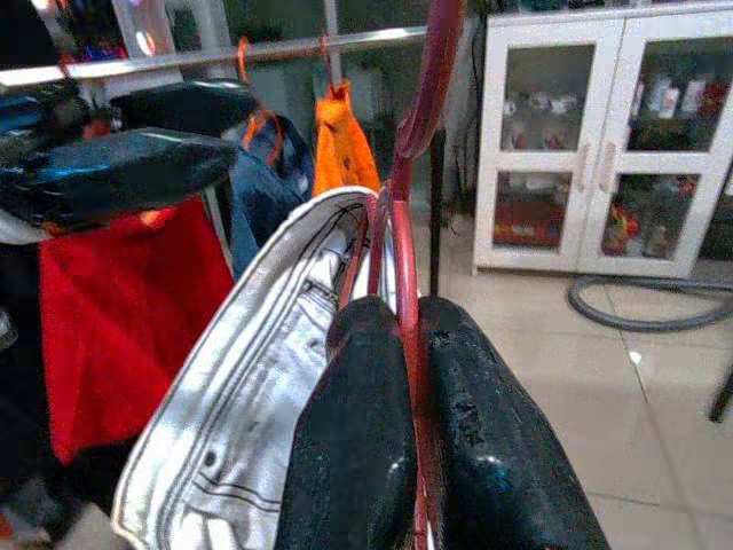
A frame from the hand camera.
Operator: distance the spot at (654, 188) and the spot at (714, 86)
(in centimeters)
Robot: ~28cm
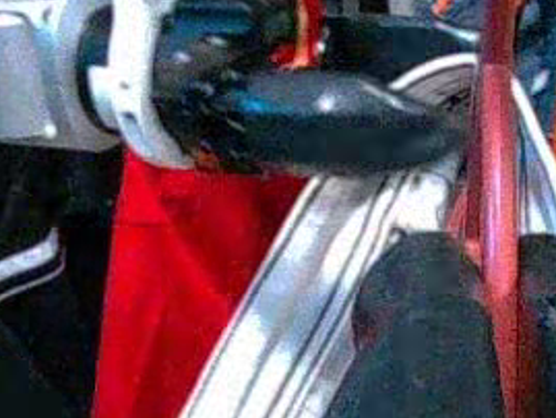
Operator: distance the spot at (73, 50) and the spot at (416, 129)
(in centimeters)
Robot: ~13cm
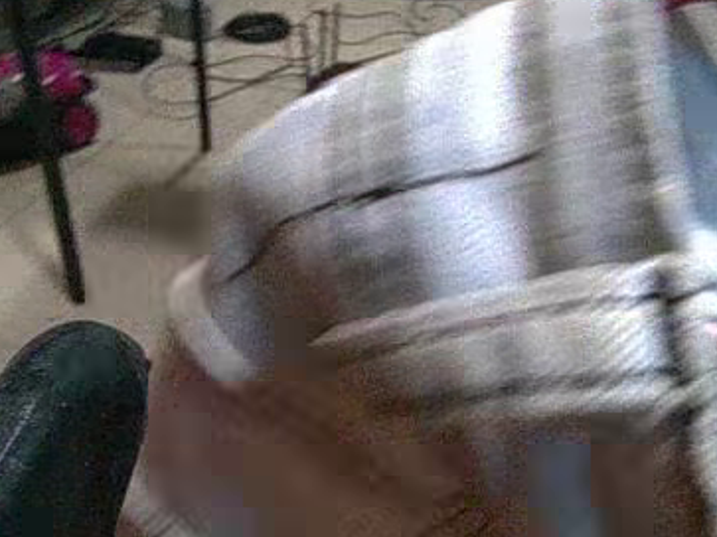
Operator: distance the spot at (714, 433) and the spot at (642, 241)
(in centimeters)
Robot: ~2cm
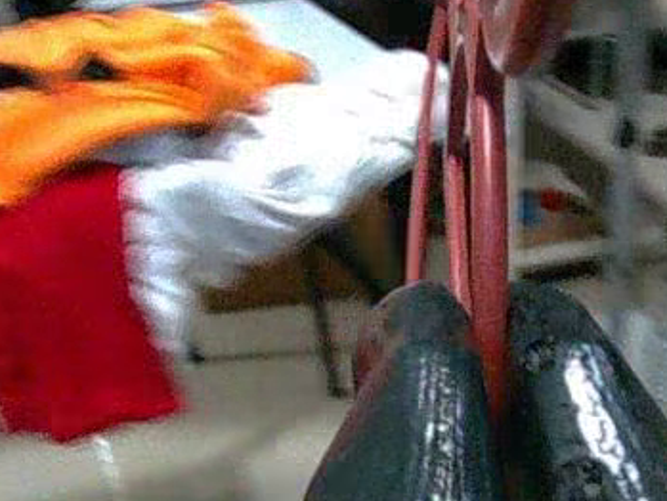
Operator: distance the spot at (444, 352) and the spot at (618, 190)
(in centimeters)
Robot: ~118cm
